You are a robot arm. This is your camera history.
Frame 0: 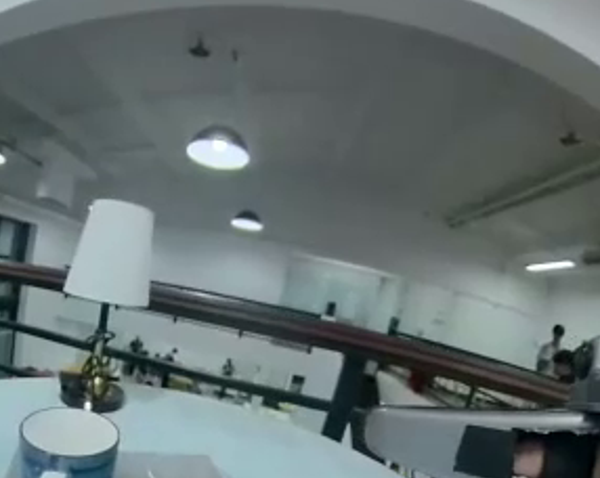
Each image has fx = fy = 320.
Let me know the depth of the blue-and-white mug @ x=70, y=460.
12 centimeters
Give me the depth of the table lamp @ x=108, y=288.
43 centimeters
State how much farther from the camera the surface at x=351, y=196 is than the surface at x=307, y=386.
81 centimeters
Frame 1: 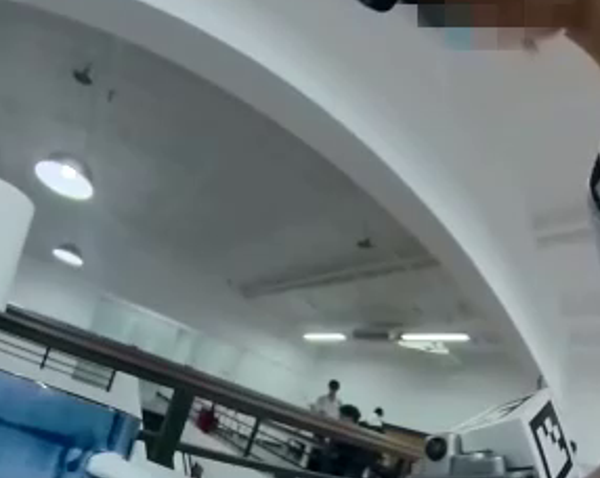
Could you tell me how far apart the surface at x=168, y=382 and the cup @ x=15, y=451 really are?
82 centimeters
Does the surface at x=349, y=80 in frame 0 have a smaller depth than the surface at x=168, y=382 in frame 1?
nope
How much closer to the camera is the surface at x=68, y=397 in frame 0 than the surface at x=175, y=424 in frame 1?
35 centimeters
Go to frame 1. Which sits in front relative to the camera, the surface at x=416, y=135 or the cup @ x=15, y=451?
the cup @ x=15, y=451
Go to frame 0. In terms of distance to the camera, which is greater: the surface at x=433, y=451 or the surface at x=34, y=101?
the surface at x=34, y=101
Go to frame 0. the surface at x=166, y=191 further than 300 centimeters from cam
yep
